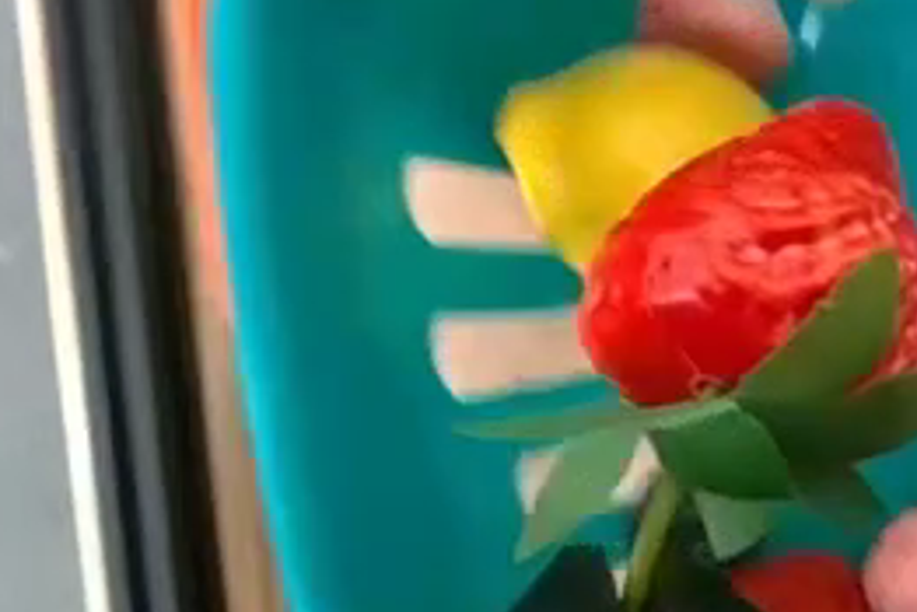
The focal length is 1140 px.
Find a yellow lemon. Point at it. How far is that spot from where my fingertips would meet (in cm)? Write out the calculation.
Where the fingertips would meet: pixel (622, 598), depth ~ 11.0 cm
Yellow lemon: pixel (642, 106), depth ~ 18.5 cm
Ahead = object depth - fingertip depth = 18.5 - 11.0 = 7.5 cm
Right of the fingertips ~ 1.0 cm
Down from the fingertips ~ -6.7 cm
Distance = sqrt(ahead**2 + right**2 + down**2) = sqrt(7.5**2 + 1.0**2 + (-6.7)**2) = 10.1 cm
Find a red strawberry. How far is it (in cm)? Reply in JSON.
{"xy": [775, 211], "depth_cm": 9.6}
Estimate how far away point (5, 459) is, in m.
1.406
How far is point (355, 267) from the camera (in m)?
0.166
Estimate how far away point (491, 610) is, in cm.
17.7
